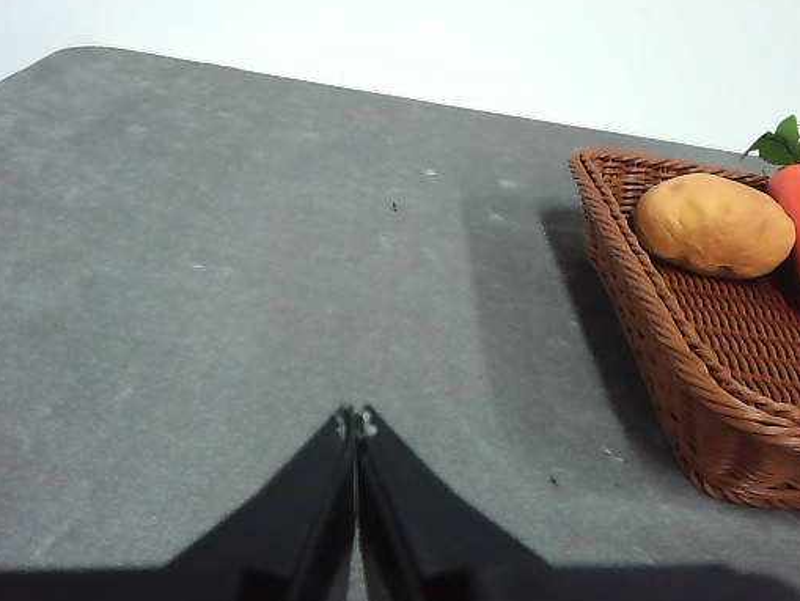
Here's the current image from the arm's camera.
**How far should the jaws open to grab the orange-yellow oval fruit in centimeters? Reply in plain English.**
Looks like 6.1 cm.

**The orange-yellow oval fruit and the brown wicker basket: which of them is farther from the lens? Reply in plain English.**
The orange-yellow oval fruit is the more distant one.

